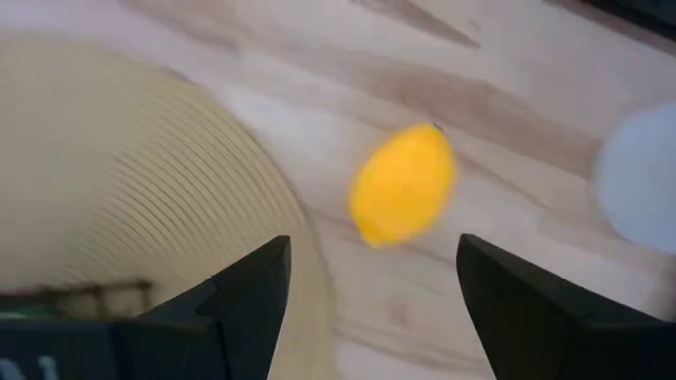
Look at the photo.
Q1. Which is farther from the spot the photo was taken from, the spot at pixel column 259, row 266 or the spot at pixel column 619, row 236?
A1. spot at pixel column 619, row 236

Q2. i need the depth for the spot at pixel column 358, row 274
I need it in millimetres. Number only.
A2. 218

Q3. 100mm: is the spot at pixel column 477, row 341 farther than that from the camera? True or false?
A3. true

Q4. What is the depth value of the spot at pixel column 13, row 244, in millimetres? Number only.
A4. 209

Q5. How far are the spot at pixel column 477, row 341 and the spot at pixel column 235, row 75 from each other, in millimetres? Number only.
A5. 229

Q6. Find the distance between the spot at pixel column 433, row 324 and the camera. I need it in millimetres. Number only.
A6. 223

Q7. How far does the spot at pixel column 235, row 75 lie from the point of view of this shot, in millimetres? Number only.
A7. 203

